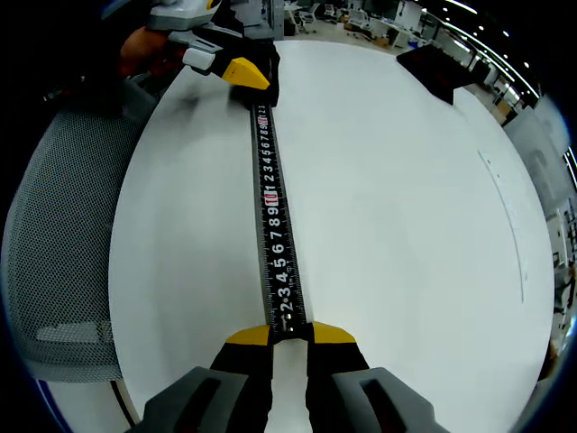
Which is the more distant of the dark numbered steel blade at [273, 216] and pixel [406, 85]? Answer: pixel [406, 85]
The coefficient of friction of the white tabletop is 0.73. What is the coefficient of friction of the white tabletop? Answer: The coefficient of friction of the white tabletop is 0.73.
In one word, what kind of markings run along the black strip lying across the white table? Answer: Numbers
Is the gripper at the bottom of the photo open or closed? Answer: Nearly closed
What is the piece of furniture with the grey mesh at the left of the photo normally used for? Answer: It is normally used for sitting on.
